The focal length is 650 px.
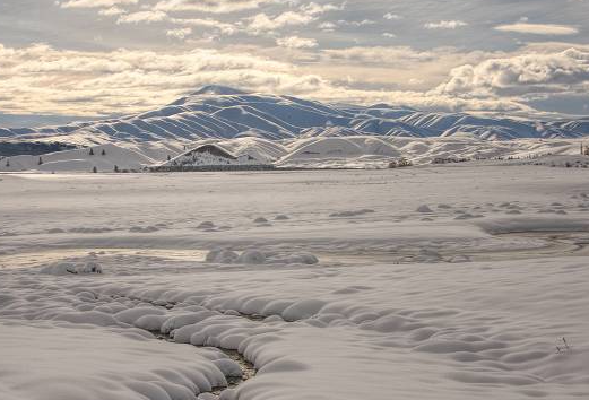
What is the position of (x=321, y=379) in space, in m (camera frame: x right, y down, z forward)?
(0.40, 2.66, 9.74)

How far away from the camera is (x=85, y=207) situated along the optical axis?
42.8 meters

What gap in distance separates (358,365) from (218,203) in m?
35.7

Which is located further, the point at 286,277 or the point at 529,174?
the point at 529,174

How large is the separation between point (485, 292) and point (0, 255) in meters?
17.9

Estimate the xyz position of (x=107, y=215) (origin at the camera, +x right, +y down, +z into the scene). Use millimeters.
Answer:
(-11022, 908, 37981)

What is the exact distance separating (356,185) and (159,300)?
52.8m

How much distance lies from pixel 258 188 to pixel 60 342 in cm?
5557

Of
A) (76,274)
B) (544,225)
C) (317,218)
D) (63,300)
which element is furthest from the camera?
(317,218)

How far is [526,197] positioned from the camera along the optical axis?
44829mm

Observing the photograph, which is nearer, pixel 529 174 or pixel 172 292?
pixel 172 292

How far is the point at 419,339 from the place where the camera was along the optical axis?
481 inches

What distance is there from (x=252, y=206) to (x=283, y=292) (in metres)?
27.7

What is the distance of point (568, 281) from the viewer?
15.0 meters

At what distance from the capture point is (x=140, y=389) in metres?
9.25

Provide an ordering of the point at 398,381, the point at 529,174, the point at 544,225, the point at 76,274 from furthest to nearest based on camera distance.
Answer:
the point at 529,174, the point at 544,225, the point at 76,274, the point at 398,381

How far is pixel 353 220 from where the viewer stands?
34015mm

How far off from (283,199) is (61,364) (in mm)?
40334

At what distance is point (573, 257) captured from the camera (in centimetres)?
2012

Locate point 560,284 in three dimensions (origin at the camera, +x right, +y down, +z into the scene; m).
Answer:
(5.86, 1.87, 14.82)

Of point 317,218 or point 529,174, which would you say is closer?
point 317,218

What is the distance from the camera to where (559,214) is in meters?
33.6

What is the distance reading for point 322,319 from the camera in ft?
45.7
